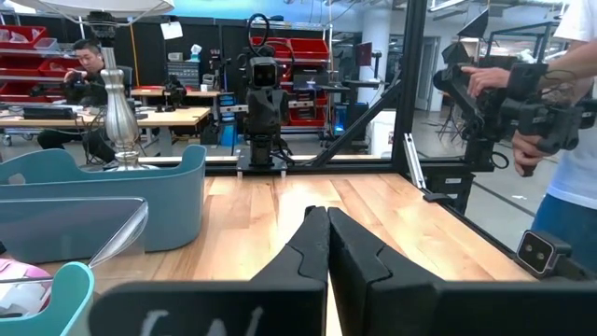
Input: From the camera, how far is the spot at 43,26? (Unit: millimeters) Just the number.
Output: 3855
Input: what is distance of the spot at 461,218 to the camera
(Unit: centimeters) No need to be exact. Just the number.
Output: 56
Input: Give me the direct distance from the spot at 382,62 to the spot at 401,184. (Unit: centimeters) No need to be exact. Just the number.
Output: 393
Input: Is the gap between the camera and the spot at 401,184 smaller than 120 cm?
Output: yep
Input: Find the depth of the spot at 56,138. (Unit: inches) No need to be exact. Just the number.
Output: 84
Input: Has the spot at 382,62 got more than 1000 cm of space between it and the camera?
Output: nope
